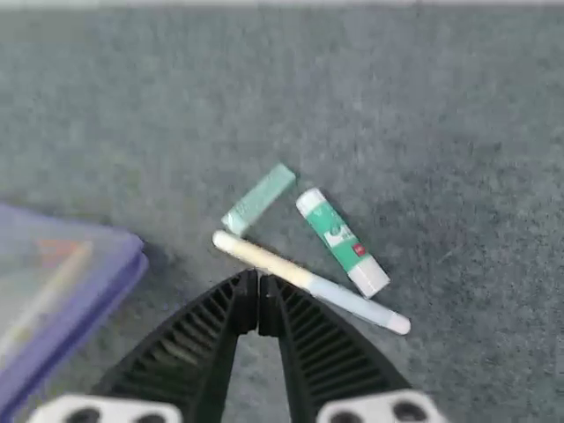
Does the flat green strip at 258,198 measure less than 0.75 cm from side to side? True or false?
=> false
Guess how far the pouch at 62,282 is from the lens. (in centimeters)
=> 28 cm
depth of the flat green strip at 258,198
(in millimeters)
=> 300 mm
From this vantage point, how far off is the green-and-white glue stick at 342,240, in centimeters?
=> 27 cm
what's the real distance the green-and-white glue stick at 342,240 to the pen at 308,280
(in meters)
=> 0.04 m
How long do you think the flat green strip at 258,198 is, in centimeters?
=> 7 cm
